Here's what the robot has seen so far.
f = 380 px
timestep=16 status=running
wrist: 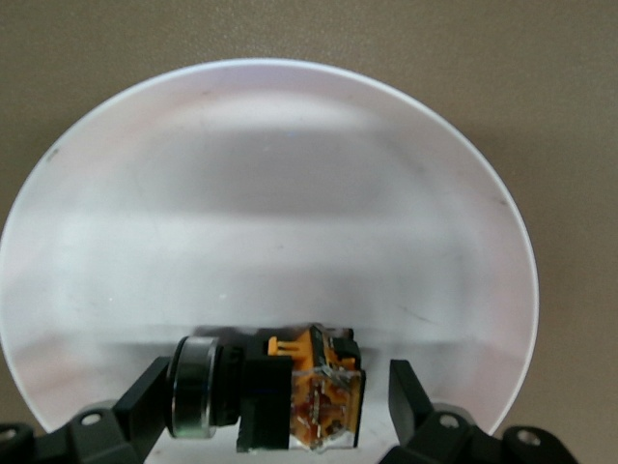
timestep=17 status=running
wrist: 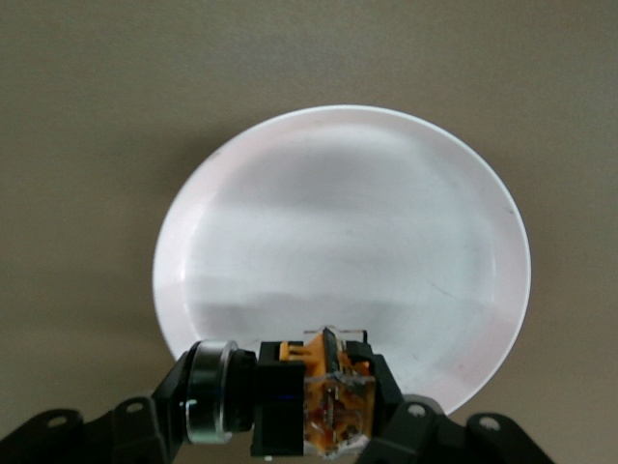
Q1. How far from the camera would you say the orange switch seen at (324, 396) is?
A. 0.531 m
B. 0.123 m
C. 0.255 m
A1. B

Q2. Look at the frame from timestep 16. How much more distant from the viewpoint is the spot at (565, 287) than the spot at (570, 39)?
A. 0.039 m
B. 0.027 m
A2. B

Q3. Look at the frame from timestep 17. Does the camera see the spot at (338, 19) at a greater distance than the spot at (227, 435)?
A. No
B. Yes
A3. B

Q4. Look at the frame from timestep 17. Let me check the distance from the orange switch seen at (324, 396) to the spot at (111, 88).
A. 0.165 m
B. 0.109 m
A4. A

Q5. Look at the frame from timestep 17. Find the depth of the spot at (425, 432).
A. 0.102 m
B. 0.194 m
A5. A

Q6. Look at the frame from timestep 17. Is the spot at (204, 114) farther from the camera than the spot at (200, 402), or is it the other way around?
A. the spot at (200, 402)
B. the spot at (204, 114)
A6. B

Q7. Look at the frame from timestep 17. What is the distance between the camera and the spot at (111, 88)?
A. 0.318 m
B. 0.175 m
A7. B

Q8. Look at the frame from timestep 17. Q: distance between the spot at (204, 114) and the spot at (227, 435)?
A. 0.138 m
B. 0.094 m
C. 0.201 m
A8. A

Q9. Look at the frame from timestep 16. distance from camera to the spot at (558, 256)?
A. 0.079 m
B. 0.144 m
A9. B

